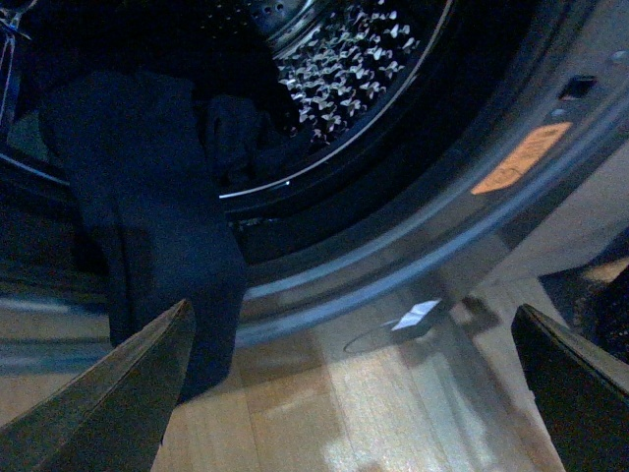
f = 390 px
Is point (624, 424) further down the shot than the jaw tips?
Yes.
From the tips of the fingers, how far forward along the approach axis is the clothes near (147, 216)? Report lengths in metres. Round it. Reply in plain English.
0.16 metres more.
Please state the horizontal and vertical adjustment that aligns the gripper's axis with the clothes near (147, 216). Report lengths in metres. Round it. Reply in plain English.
It's 0.12 metres left and 0.05 metres down in the gripper's frame.
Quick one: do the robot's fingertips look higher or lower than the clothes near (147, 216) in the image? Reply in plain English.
In the image, the robot's fingertips appear lower than the clothes near (147, 216).
